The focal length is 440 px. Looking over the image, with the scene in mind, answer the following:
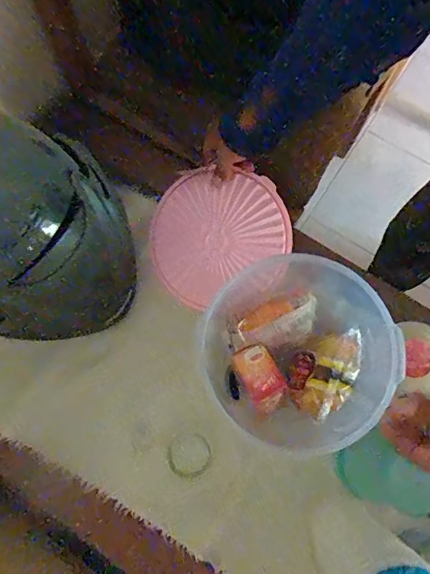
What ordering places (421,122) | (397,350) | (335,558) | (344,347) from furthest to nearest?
(421,122) → (335,558) → (344,347) → (397,350)

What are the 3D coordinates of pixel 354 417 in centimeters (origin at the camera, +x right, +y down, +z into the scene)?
(19.0, 17.8, 60.7)

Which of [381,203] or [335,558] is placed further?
[381,203]

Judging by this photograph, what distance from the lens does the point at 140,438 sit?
0.637 m

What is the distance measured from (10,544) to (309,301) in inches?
18.81

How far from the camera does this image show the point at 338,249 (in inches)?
48.33

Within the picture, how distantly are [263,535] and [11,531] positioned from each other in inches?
12.74

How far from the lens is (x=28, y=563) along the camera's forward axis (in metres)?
0.548

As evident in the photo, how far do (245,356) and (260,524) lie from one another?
26.0 cm

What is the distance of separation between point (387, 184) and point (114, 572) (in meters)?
1.083

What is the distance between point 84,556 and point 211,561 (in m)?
0.162

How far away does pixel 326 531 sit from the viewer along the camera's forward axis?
0.593m

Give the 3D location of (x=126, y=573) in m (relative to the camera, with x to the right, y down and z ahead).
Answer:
(-0.111, 0.362, 0.561)

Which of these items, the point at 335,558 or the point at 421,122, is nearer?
the point at 335,558

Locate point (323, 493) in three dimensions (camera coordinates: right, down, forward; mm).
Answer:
(151, 285, 614)

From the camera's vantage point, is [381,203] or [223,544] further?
[381,203]

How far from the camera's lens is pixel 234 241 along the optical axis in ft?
1.968

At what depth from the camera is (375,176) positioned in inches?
47.39

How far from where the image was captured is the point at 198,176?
615 mm

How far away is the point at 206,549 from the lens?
0.583m

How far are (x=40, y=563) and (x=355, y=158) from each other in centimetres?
111.8

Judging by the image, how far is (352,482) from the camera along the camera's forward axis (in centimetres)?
58.9

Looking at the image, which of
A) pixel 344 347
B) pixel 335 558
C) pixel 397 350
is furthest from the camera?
pixel 335 558
